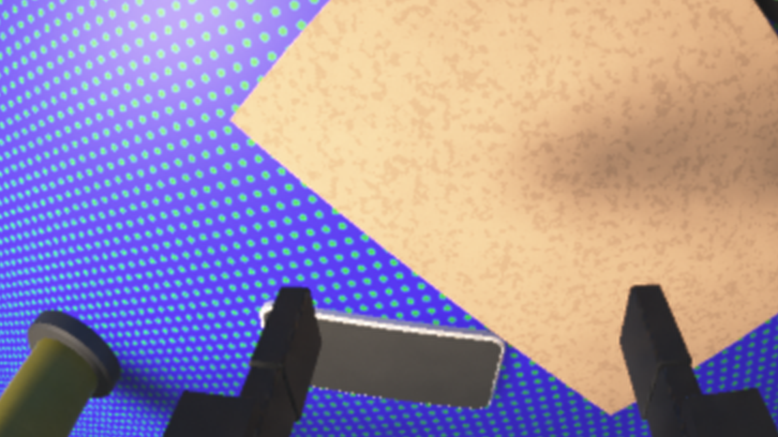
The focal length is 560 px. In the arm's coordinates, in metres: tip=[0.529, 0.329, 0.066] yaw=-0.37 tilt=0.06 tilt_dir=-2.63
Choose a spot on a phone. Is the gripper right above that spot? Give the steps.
Phone: pixel (406, 360)
Going straight down, the gripper lands at: (476, 177)
Error right in the picture ≈ -0.045 m
Error up in the picture ≈ -0.162 m
Picture right, in the arm's axes = (cos(yaw), sin(yaw)) = (cos(-0.37), sin(-0.37)) = (0.932, -0.362)
Picture up, in the arm's axes = (-sin(yaw), cos(yaw)) = (0.362, 0.932)
Move = error right × picture right + error up × picture up = -0.045 × (0.932, -0.362) + (-0.162) × (0.362, 0.932) = (-0.101, -0.135) m
New position = tip + move = (0.529, 0.329) + (-0.101, -0.135) = (0.428, 0.194) m
Distance to move = √((-0.101)² + (-0.135)²) = 0.169 m
Lined up (within 0.02 m)? 0.169 ≥ 0.02, so no
